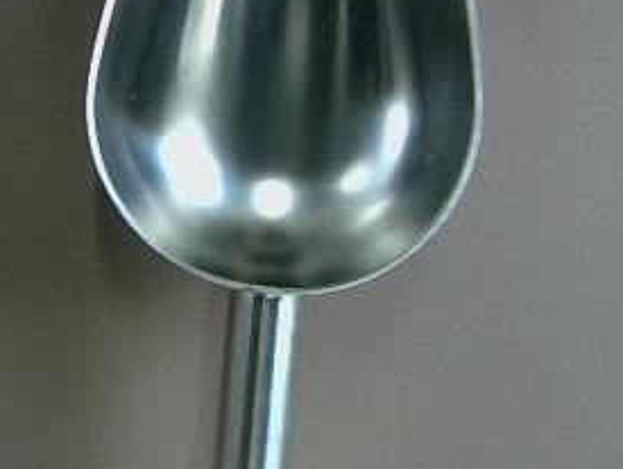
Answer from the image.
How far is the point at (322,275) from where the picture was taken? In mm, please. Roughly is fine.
About 261 mm from the camera.
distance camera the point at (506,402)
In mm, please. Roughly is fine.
Somewhere near 308 mm.
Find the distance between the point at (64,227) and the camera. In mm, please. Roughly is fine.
I'd say 289 mm.
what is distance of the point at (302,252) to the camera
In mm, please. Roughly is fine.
Approximately 261 mm.
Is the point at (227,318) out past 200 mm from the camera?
yes
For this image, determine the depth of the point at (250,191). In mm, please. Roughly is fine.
Estimated at 259 mm.
